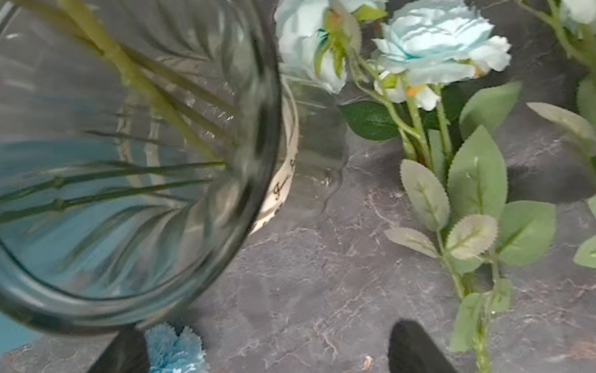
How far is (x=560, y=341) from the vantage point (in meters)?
0.289

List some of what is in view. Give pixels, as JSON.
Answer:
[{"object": "glass vase", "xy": [78, 319]}]

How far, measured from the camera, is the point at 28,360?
34.9 centimetres

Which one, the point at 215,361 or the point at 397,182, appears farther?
the point at 215,361

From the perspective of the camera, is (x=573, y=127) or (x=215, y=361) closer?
(x=573, y=127)

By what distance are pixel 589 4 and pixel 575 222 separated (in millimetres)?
123

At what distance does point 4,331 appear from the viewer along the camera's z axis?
173 millimetres

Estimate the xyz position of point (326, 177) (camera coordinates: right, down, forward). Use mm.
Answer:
(19, -8, 306)

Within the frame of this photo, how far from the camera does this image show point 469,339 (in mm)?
262

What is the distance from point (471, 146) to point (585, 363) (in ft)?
0.450

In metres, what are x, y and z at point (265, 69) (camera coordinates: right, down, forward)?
(-0.007, -0.025, 0.096)

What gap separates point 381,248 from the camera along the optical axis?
303 millimetres

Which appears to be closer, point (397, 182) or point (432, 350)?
point (432, 350)

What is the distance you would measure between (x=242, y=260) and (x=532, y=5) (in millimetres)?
254

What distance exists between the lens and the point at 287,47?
257 millimetres

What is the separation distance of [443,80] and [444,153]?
1.83 inches

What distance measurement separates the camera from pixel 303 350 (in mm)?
313

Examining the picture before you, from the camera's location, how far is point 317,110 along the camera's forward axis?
30.5 cm
